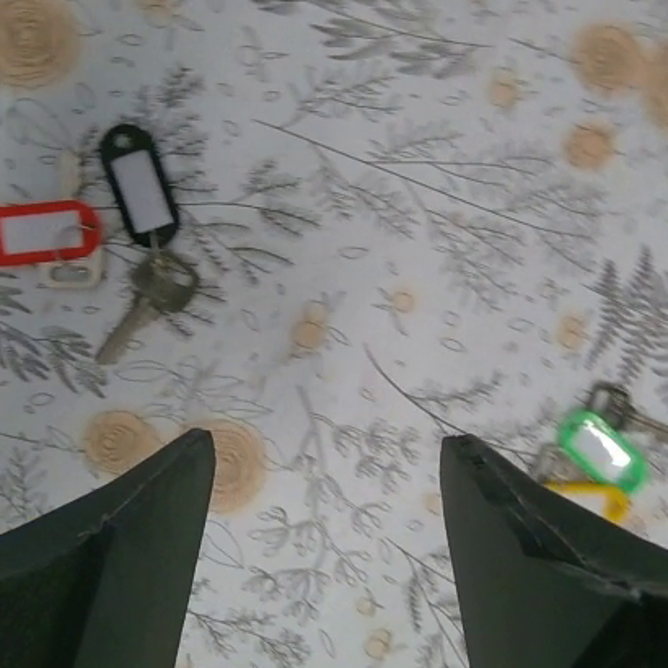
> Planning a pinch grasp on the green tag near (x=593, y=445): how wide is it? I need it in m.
It measures about 0.02 meters.
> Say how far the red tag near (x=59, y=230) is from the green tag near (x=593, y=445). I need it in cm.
It comes to 24 centimeters.
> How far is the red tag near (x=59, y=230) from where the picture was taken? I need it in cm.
24 centimeters.
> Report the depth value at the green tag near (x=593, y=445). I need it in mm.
282 millimeters.
